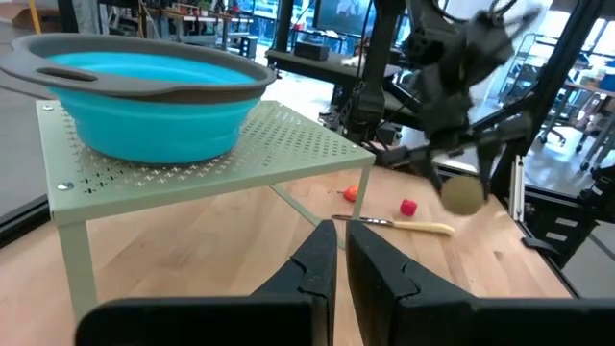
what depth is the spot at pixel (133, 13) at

It's roughly 3.901 meters from the lens.

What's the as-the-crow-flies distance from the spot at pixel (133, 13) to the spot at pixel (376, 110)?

4.420 meters

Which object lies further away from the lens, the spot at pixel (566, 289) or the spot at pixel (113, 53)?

My answer is the spot at pixel (566, 289).

